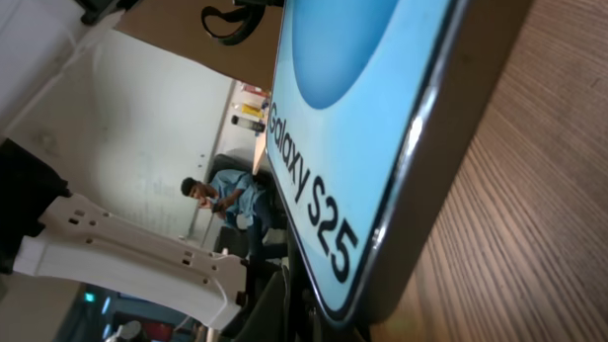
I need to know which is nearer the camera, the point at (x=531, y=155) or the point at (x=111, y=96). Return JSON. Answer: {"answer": "point at (x=531, y=155)"}
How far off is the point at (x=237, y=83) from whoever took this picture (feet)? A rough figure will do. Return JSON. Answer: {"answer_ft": 7}
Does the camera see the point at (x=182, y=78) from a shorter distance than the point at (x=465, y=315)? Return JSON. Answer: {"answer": false}
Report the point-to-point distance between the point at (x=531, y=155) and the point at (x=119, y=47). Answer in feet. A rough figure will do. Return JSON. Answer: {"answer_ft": 8}
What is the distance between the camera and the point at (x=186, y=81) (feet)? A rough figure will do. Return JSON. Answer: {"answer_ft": 7}
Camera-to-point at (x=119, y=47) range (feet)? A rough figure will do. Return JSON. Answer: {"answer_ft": 7}
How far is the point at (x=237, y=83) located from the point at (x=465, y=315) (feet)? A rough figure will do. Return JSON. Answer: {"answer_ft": 7}
